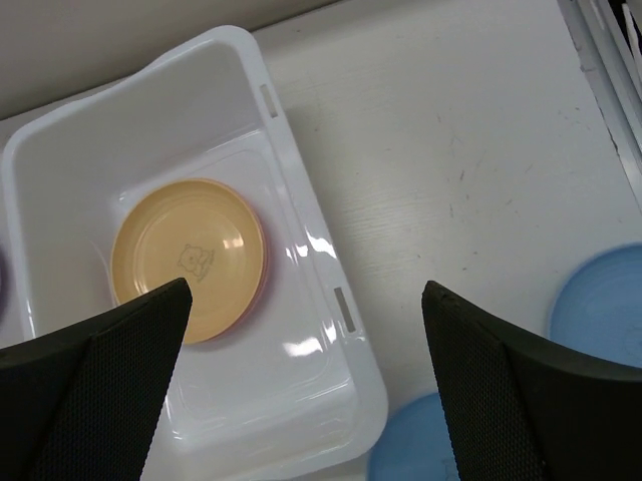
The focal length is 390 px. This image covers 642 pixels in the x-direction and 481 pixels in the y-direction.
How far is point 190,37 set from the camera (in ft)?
1.833

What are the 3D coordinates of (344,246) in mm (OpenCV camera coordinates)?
(28, -1, 477)

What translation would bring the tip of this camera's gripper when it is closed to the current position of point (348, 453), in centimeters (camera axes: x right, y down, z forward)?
(2.7, 14.2, 14.9)

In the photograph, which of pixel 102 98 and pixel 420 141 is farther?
pixel 420 141

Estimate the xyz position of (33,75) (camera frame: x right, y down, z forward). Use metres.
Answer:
(-0.424, -0.252, 0.572)

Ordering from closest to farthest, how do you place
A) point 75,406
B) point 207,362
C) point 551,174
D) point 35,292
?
point 75,406 → point 35,292 → point 551,174 → point 207,362

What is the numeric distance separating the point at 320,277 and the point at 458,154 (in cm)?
25.3

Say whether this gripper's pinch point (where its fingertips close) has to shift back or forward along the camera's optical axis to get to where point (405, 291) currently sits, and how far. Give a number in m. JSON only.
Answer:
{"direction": "forward", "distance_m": 0.302}

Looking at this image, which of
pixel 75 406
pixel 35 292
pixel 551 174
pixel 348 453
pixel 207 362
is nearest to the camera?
pixel 75 406

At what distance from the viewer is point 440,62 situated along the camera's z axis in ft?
1.617

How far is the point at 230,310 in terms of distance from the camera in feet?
1.496

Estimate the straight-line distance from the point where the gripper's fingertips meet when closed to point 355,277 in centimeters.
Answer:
32.2

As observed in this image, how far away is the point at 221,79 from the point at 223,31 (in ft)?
0.172

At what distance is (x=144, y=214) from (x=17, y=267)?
14.4cm

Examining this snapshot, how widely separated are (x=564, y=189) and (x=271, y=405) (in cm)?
41.4

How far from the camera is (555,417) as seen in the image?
0.212 feet

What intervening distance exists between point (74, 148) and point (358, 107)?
0.349m

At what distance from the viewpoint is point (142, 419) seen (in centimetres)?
11.0

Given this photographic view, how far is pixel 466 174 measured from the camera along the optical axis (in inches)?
18.13

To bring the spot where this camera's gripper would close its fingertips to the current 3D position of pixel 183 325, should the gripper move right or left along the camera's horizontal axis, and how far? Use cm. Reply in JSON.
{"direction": "left", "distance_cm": 4.4}

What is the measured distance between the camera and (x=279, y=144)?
0.361 meters

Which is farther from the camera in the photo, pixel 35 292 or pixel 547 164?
pixel 547 164

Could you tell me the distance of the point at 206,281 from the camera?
1.568 ft

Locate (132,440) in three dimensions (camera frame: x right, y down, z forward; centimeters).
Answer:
(-5.1, 5.2, 10.4)

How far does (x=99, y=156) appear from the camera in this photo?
1.593ft

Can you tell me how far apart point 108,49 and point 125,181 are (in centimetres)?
19.4

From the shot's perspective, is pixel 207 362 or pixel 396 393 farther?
pixel 207 362
